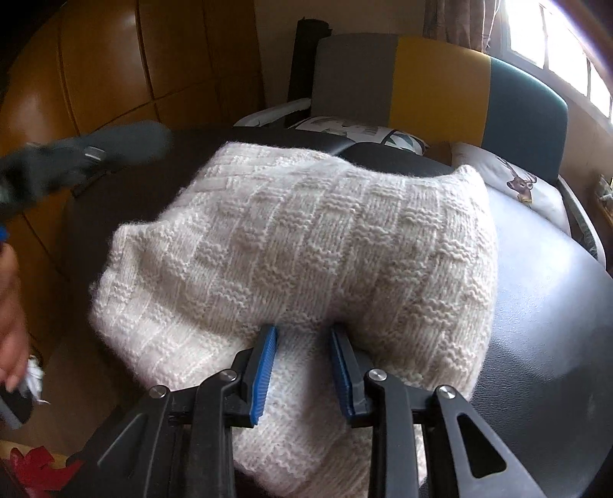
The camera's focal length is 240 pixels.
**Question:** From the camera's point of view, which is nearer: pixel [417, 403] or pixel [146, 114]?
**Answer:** The closer one is pixel [417, 403].

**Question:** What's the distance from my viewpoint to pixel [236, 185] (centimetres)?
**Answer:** It's roughly 14 cm from the lens.

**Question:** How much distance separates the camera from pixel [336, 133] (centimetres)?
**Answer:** Pixel [336, 133] sits about 66 cm away.

